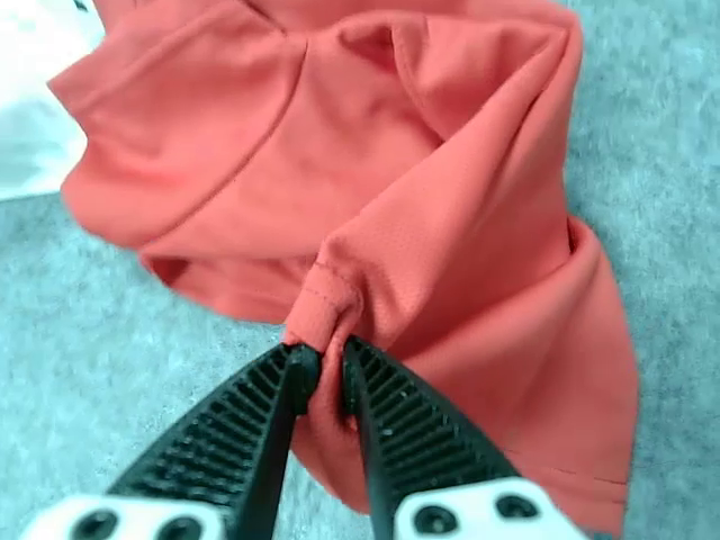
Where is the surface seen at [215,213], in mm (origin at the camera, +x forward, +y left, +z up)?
(195, 50, 19)

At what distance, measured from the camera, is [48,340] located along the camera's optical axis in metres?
0.252

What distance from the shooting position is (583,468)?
0.169 metres

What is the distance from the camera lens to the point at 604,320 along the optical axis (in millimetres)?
171

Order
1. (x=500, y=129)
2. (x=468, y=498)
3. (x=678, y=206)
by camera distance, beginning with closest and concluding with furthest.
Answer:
(x=468, y=498) → (x=500, y=129) → (x=678, y=206)

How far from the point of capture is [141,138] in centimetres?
20.5

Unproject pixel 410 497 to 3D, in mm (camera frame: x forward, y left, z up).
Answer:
(80, -10, -37)

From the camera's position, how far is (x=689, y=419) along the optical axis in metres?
0.182

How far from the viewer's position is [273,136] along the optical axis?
204 millimetres

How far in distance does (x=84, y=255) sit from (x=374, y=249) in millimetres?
181

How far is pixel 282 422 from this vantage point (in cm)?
10.8

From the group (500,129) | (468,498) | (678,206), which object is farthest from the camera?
(678,206)

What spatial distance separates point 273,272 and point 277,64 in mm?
82

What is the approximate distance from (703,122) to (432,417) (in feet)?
0.603

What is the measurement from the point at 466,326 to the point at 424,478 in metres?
0.080

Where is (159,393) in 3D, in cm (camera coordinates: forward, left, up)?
(23.2, 8.4, -5.8)

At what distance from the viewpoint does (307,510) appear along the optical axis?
8.14 inches

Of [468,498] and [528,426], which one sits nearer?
[468,498]

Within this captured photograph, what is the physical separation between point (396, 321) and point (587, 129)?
0.430 ft

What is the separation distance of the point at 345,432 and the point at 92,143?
0.159 meters

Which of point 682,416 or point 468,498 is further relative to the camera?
point 682,416

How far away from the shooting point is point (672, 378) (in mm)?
186
